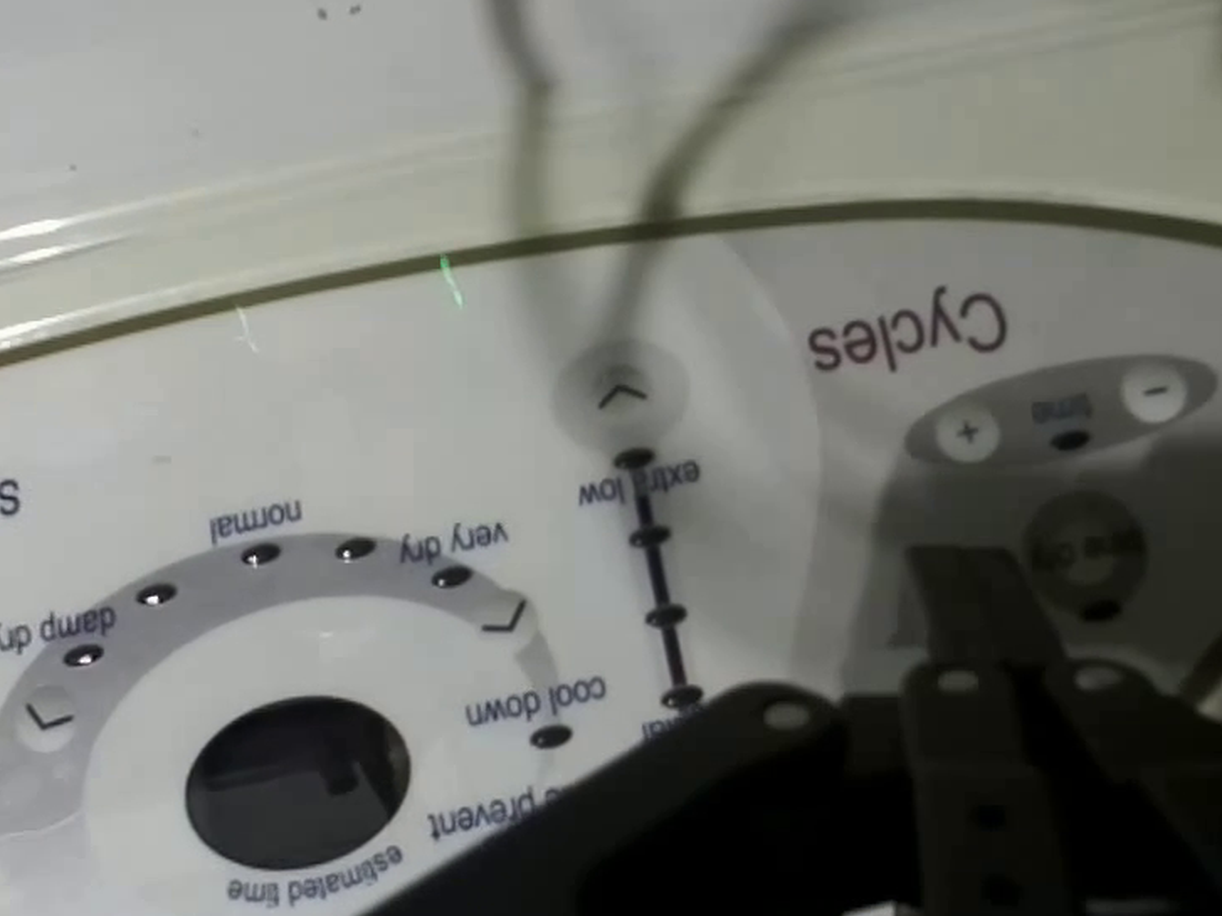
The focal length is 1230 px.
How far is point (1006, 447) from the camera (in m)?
0.20
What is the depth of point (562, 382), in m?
0.20
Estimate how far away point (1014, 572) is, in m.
0.16
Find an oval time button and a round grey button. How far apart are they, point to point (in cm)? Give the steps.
Oval time button: at (1063, 417), depth ≈ 19.7 cm
Round grey button: at (1088, 545), depth ≈ 19.5 cm
Difference across the image ≈ 2.1 cm
Depth difference = 19.7 − 19.5 = 0.2 cm
Straight-line distance = √(difference across the image² + depth difference²) = √(2.1² + 0.2²) = 2.1 cm
